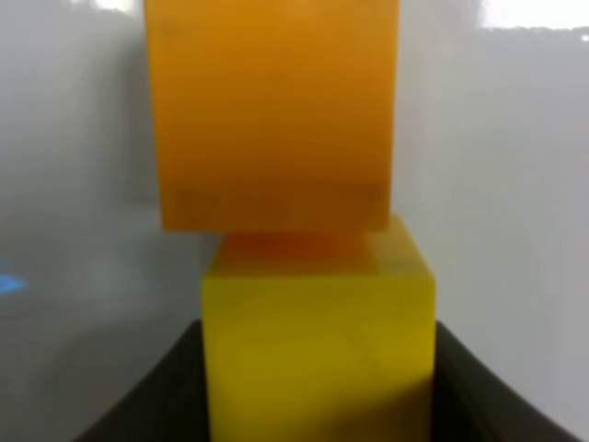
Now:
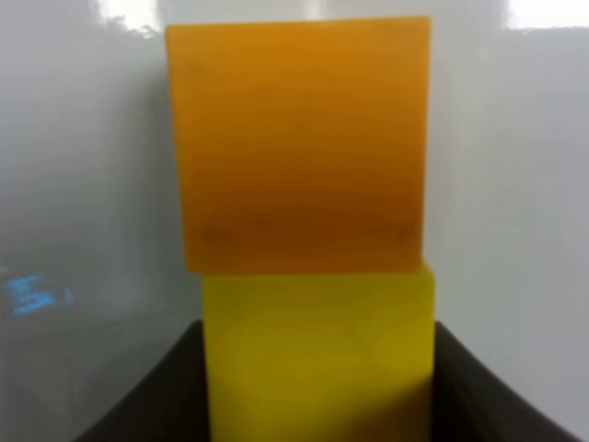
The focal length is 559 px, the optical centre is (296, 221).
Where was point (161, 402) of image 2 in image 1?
on the gripper
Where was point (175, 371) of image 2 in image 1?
on the gripper
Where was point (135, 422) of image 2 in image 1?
on the gripper
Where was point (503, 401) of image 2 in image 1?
on the gripper
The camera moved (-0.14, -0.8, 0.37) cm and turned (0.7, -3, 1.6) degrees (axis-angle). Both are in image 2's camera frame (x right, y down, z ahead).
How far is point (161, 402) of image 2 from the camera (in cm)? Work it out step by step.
In image 1: it moves with the camera, so can't triangulate
Depth by eye: about 10.8 cm
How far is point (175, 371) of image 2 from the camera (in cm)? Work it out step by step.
In image 1: it moves with the camera, so can't triangulate
Depth by eye: about 11.6 cm
